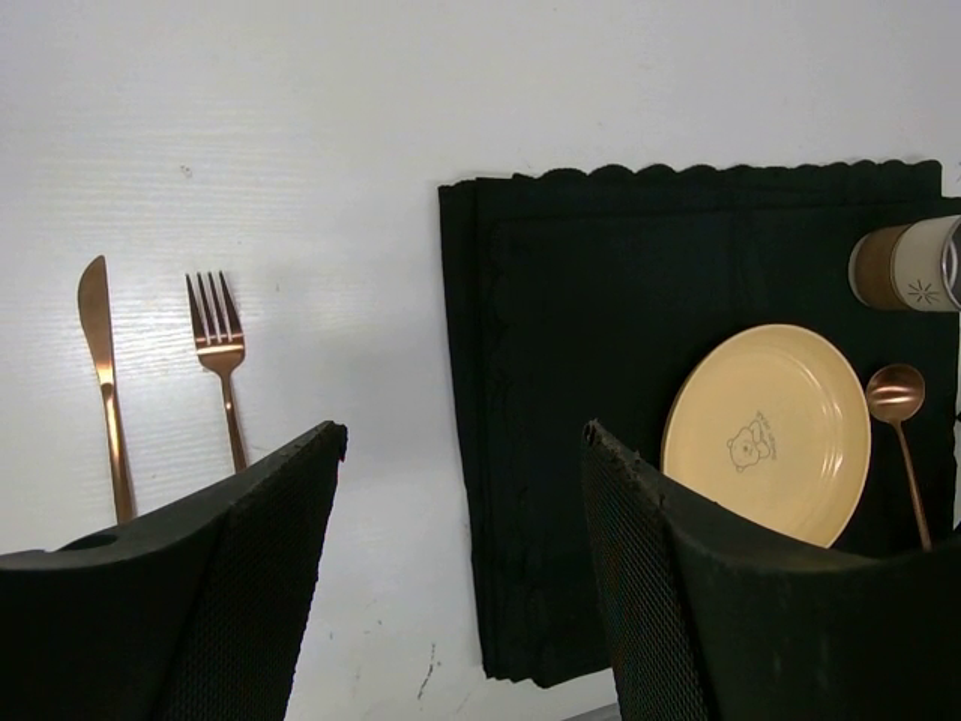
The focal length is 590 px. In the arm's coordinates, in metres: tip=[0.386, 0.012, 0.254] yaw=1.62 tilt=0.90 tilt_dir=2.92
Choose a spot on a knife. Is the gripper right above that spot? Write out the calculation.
Knife: at (92, 293)
Where the gripper would land: (353, 380)
Gap right in the image: about -0.145 m
Gap up in the image: about 0.050 m
Image right, in the arm's axes = (cos(yaw), sin(yaw)) = (cos(1.62), sin(1.62)) = (-0.049, 0.999)
Image up, in the arm's axes = (-sin(yaw), cos(yaw)) = (-0.999, -0.049)
Move = gap right * image right + gap up * image up = -0.145 * (-0.049, 0.999) + 0.050 * (-0.999, -0.049) = (-0.043, -0.147) m
Target = tip + move = (0.386, 0.012) + (-0.043, -0.147) = (0.343, -0.135) m
Distance to move = sqrt((-0.043)^2 + (-0.147)^2) = 0.153 m
Lined up (within 0.02 m)? 0.153 >= 0.02, so no
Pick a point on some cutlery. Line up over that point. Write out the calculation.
Cutlery: at (218, 334)
Where the gripper would land: (353, 380)
Gap right in the image: about -0.079 m
Gap up in the image: about 0.028 m
Image right, in the arm's axes = (cos(yaw), sin(yaw)) = (cos(1.62), sin(1.62)) = (-0.049, 0.999)
Image up, in the arm's axes = (-sin(yaw), cos(yaw)) = (-0.999, -0.049)
Move = gap right * image right + gap up * image up = -0.079 * (-0.049, 0.999) + 0.028 * (-0.999, -0.049) = (-0.024, -0.080) m
Target = tip + move = (0.386, 0.012) + (-0.024, -0.080) = (0.362, -0.068) m
Distance to move = sqrt((-0.024)^2 + (-0.080)^2) = 0.084 m
Lined up to begin with (within 0.02 m)? 0.084 >= 0.02, so no
